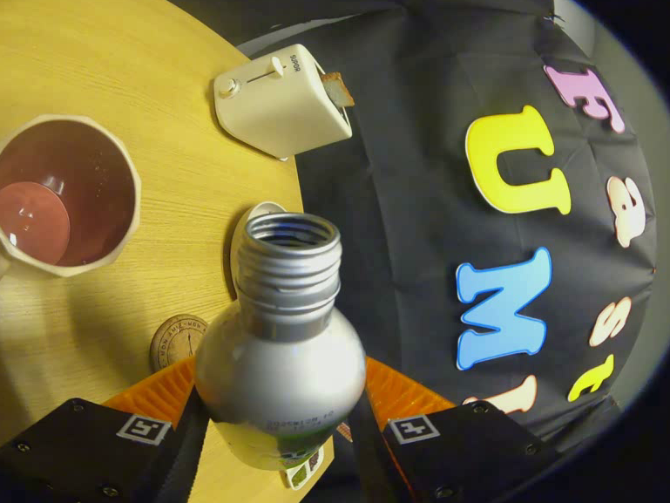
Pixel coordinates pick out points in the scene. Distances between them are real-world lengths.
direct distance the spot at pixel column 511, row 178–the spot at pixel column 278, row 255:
67.6 cm
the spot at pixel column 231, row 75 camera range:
31.7 cm
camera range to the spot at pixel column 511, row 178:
55.3 cm
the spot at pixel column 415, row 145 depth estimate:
59.2 cm
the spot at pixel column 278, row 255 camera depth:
7.0 cm
